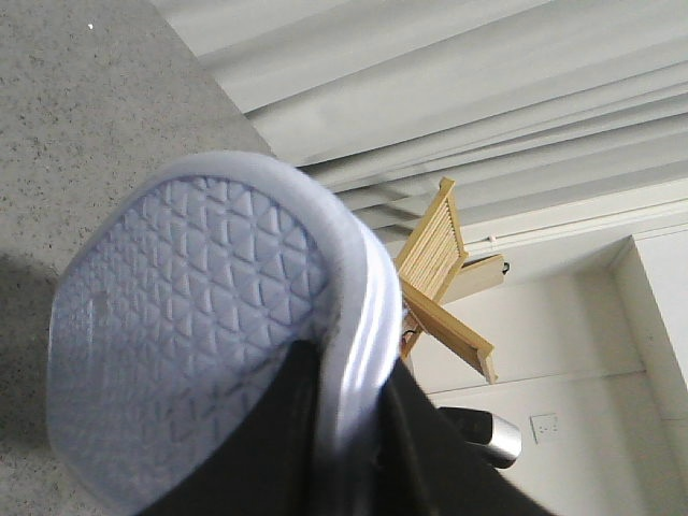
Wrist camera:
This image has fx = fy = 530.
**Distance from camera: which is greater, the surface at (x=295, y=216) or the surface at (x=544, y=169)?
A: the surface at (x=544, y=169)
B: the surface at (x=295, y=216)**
A

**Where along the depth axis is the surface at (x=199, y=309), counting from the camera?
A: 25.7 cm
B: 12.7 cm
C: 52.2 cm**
B

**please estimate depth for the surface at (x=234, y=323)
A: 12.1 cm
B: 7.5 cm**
A

